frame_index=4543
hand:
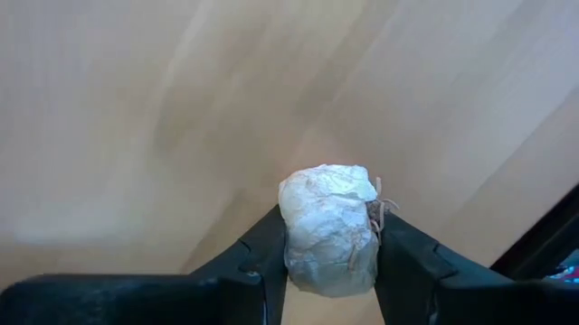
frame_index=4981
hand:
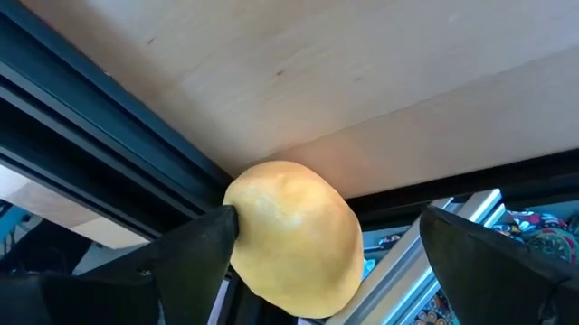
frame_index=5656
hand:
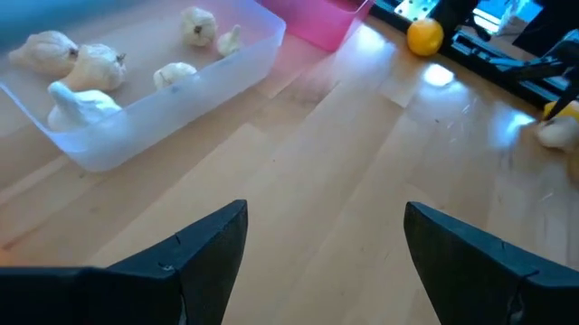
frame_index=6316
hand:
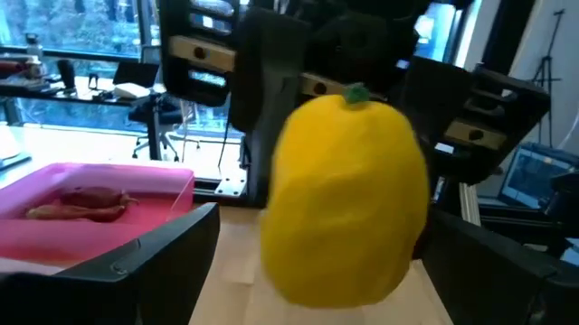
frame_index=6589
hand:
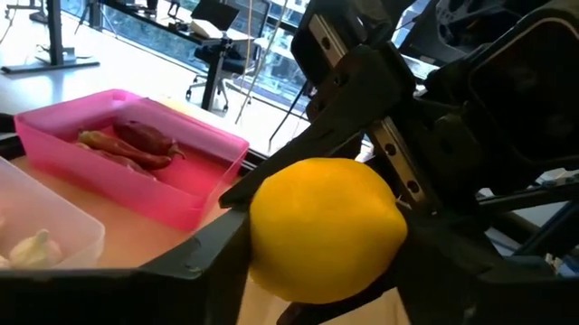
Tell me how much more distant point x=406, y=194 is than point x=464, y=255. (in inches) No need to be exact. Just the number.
3

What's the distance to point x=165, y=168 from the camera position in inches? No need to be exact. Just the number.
17

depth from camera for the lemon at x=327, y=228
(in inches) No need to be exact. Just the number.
3

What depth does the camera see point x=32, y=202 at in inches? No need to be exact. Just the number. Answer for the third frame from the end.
9

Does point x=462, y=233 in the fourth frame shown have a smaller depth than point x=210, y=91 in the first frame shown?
Yes

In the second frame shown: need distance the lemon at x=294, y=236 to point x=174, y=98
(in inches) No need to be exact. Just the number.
3

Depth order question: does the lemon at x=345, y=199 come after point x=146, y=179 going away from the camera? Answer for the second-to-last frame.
No

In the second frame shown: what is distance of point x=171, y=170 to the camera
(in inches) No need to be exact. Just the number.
5

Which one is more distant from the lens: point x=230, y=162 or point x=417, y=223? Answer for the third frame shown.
point x=230, y=162

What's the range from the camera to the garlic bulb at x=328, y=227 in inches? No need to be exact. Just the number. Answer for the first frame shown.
3

